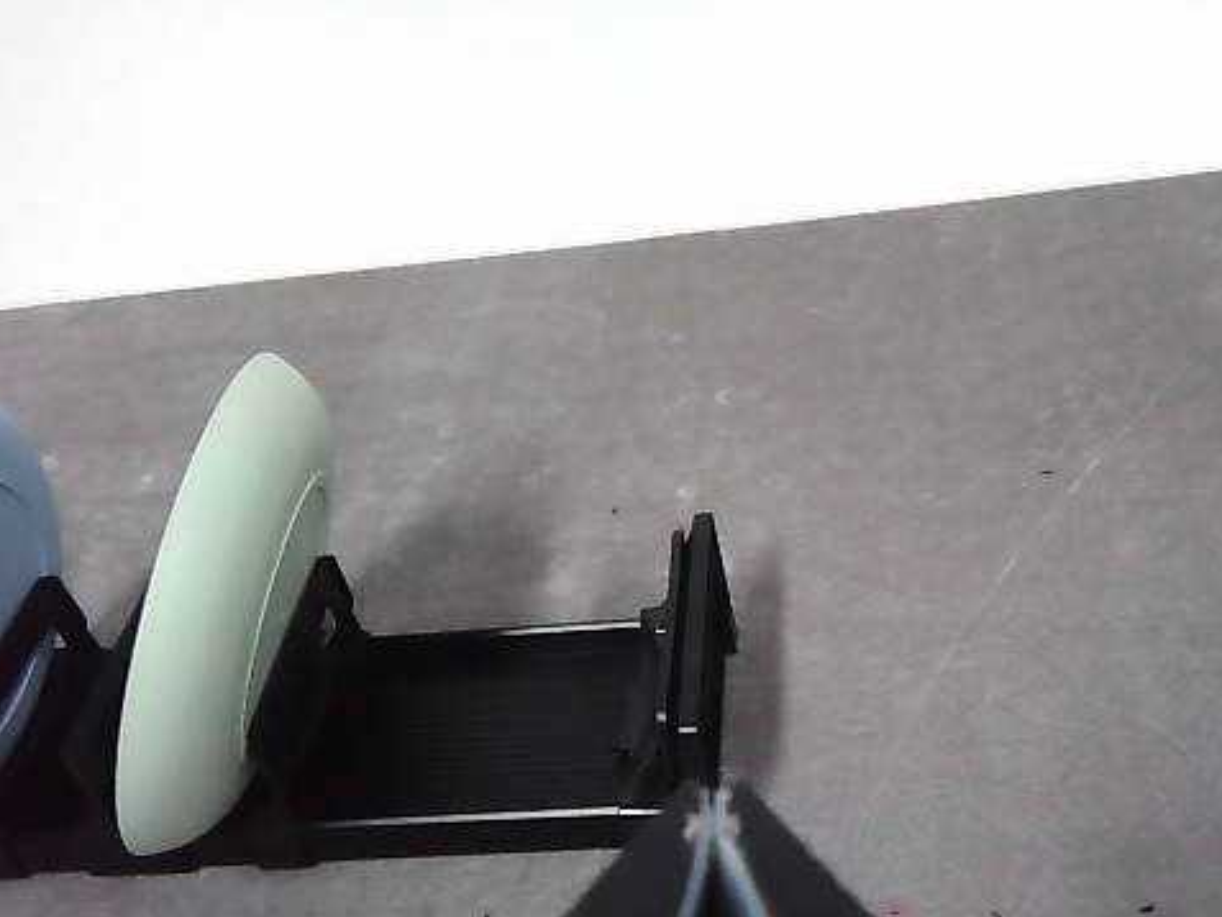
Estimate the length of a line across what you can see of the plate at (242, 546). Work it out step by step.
Real size ≈ 17.7 cm
Opposite edges: (143, 853), (298, 373)
Apparent size = √((298 − 143)² + (853 − 373)²) = 504 px
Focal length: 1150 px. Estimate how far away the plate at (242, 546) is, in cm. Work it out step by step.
Depth = focal length × real size / apparent size = 1150 × 17.7 / 504 = 40.4 cm
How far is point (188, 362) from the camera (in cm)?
77.7
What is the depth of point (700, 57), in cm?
74.4
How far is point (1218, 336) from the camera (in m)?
0.648
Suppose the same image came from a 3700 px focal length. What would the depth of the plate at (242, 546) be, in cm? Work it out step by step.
Depth = focal length × real size / apparent size = 3700 × 17.7 / 504 = 129.9 cm
